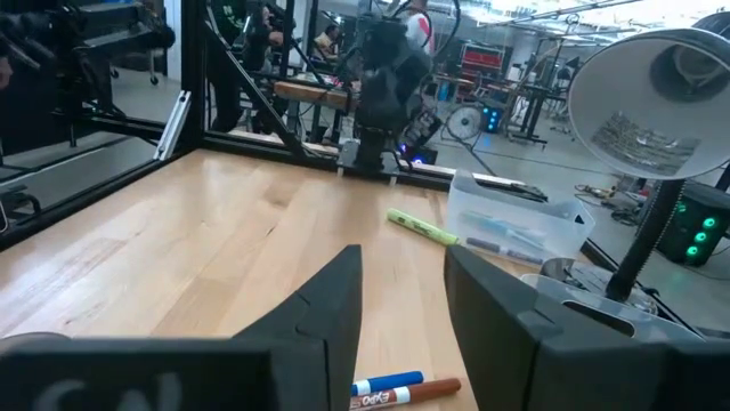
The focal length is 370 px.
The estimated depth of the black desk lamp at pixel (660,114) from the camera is 13.4 in.
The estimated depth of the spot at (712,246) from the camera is 103.7 in.
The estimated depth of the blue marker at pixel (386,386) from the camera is 11.6 in.
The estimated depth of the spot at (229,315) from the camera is 14.3 in.
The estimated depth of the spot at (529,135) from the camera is 169.5 in.
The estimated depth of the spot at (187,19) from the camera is 28.3 in.
